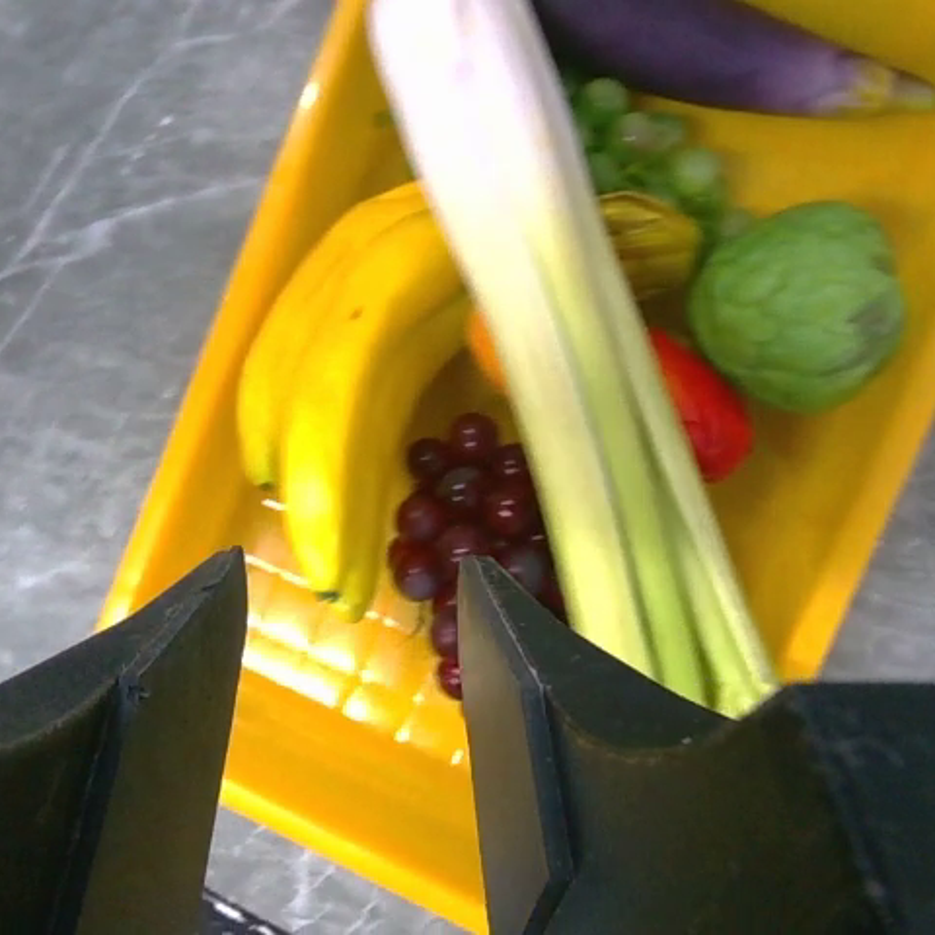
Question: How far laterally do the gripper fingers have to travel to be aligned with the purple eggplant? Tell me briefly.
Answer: That's 126 millimetres to the right.

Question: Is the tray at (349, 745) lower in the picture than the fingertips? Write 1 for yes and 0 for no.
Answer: 1.

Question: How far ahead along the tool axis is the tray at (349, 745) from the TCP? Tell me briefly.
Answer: 64 millimetres in the pointing direction.

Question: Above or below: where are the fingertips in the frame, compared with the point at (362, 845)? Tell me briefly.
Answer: The fingertips appear above the point at (362, 845) in the frame.

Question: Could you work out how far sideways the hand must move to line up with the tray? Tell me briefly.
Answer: Around 10 millimetres to the left.

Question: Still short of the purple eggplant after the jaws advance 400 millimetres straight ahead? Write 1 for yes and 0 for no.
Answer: 0

